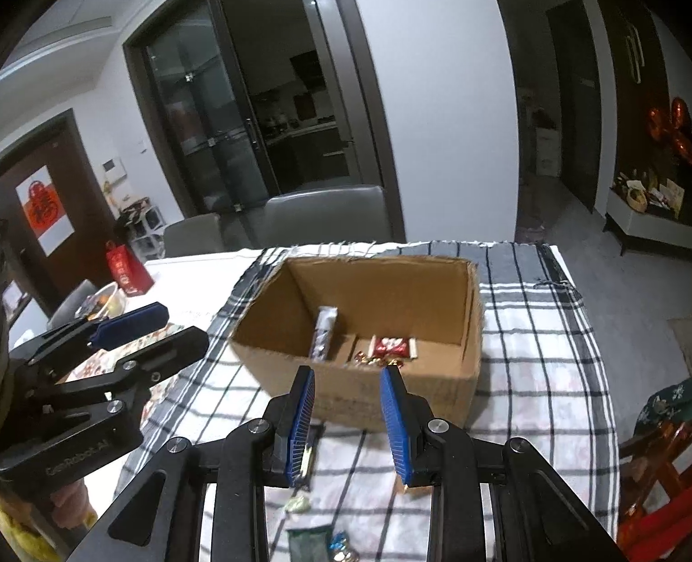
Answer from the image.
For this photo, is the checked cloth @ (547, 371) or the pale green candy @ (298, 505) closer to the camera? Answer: The pale green candy is nearer the lens.
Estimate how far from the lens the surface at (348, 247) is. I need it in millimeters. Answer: About 645mm.
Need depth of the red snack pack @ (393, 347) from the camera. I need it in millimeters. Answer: Its depth is about 364mm.
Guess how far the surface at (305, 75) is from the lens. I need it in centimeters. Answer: Its depth is about 286.1cm.
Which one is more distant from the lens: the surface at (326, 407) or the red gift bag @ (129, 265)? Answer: The red gift bag @ (129, 265).
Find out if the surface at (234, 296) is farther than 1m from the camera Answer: No
